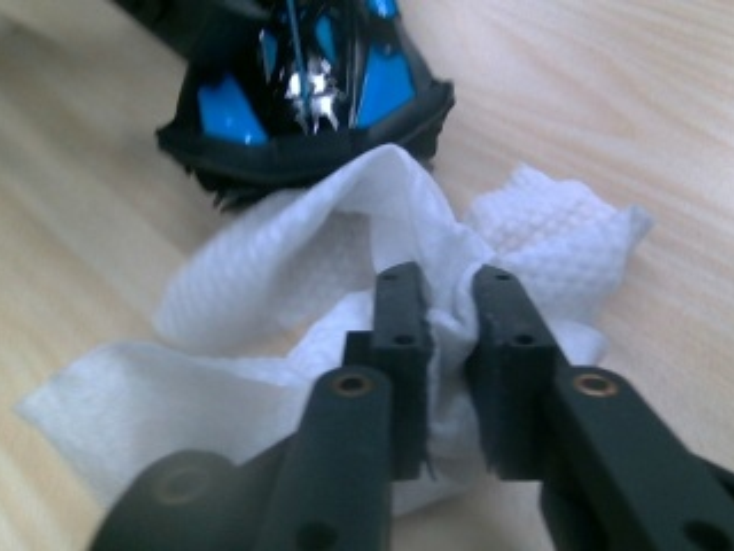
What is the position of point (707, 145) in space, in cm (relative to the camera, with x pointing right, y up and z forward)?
(10.2, 3.9, 14.2)

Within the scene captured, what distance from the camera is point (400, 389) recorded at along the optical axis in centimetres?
6.8

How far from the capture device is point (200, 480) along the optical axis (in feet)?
0.18

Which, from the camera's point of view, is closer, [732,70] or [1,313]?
[1,313]

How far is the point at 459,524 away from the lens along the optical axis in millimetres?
98

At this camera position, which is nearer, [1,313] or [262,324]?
[262,324]

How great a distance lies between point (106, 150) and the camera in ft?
0.52

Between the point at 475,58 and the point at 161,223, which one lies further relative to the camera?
the point at 475,58

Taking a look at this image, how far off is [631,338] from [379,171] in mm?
74

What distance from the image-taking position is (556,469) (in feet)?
0.20

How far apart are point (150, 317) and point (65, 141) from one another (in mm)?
75

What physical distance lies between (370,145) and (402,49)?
0.05 m

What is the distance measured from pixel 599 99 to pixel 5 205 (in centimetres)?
18.3

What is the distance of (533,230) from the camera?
104 millimetres

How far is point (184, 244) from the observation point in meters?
0.14

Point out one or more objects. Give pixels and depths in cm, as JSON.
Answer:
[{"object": "crumpled white wipe", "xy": [292, 299], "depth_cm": 10.9}]

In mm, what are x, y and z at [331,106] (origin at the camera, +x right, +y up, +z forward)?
(-8, 41, 122)

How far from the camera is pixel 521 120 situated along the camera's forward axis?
0.15 meters
